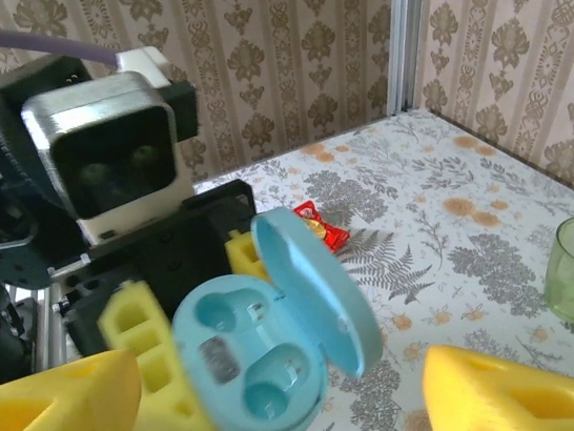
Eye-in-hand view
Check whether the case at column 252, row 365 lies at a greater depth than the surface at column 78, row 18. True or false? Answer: False
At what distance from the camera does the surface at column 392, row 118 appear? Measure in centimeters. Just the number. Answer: 81.4
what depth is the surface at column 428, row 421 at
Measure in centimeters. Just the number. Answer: 37.5
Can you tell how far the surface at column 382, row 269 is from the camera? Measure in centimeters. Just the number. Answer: 52.0
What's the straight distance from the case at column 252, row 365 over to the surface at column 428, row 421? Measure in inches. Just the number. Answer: 12.5
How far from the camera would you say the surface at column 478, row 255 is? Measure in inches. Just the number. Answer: 20.4
